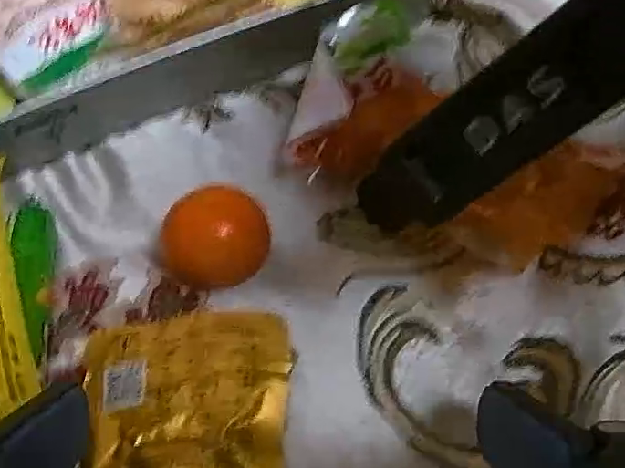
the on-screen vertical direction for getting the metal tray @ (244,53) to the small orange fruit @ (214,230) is down
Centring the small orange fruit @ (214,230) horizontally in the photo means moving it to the right.
